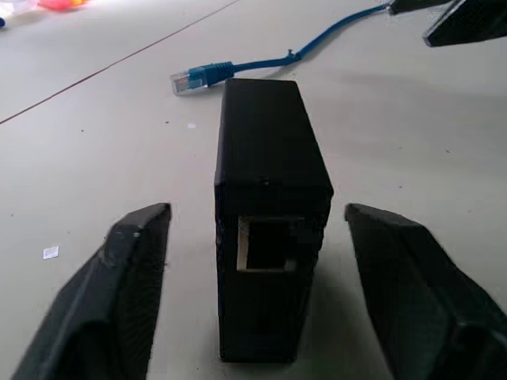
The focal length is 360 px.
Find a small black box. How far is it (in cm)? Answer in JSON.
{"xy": [267, 208], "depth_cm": 7.6}
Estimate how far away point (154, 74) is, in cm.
25.7
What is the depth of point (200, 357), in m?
0.09
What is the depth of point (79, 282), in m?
0.07
